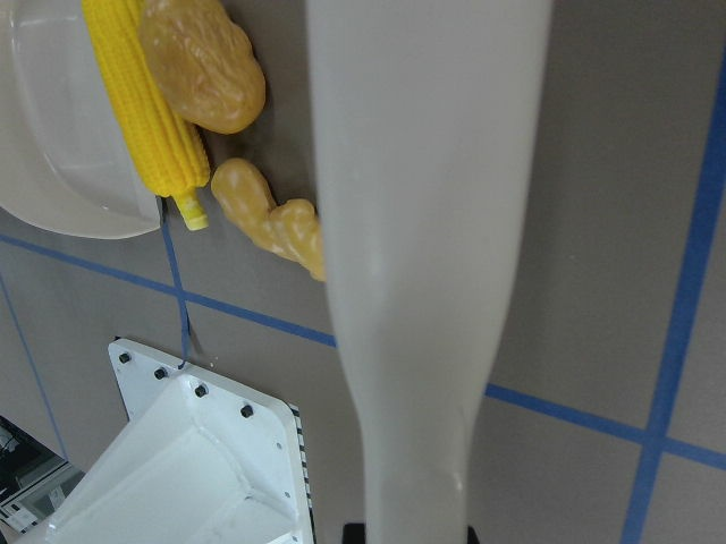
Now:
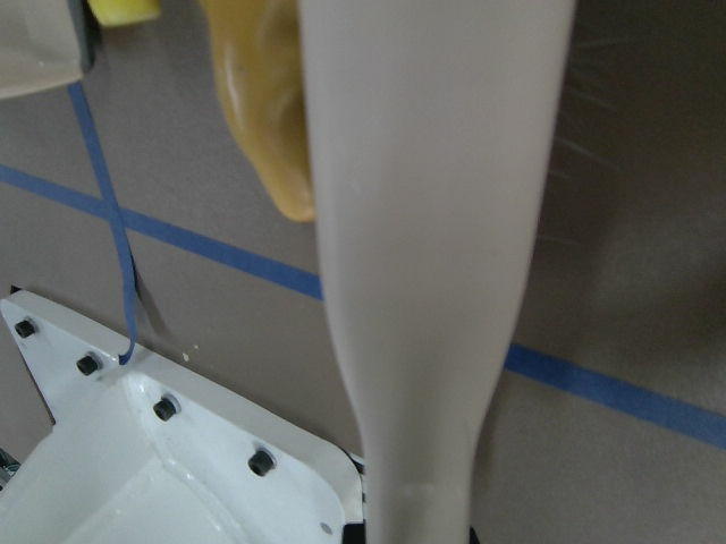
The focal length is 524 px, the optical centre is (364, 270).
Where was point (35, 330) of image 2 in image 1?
[130, 358]
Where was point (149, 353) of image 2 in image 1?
[192, 365]
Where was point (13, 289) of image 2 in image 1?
[116, 338]
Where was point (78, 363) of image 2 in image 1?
[155, 372]
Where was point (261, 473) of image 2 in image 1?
[246, 416]
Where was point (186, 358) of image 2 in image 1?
[212, 365]
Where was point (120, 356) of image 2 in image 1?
[178, 366]
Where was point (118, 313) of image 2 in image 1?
[177, 344]
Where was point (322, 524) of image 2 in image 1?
[277, 443]
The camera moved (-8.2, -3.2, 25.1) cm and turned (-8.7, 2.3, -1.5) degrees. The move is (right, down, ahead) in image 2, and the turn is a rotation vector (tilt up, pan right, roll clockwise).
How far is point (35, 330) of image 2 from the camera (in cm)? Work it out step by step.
Match in image 1: (130, 358)
Lens distortion: small
Without the rotation = (130, 358) rotated by (8.7, -2.3, 1.5) degrees = (106, 272)
Shift in x = 106 - 35 = 71 px
Pixels from centre = 106 - 364 = -258 px
Depth = (focal length * move right - pixels from centre * move ahead) / shift = (524 * (-8.2) - (-258) * 25.1) / 71 = (-4296.8 - (-6475.8)) / 71 = 2179 / 71 = 30.7 cm
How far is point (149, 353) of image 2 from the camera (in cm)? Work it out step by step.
Match in image 1: (192, 365)
Lens distortion: small
Without the rotation = (192, 365) rotated by (8.7, -2.3, 1.5) degrees = (170, 280)
Shift in y = 280 - 353 = -73 px
Pixels from centre = 280 - 270 = 10 px
Depth = (focal length * move down - pixels from centre * move ahead) / shift = (524 * (-3.2) - 10 * 25.1) / (-73) = (-1676.8 - 251) / (-73) = -1927.8 / (-73) = 26.4 cm
